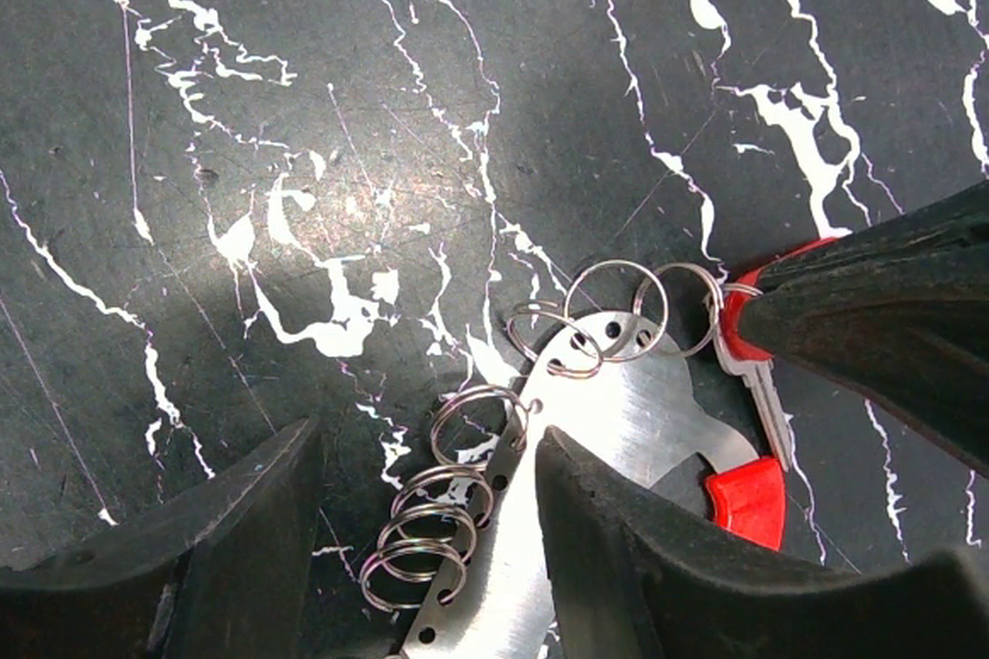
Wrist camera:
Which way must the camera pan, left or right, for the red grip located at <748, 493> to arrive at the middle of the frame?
right
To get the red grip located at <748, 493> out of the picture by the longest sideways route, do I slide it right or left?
left
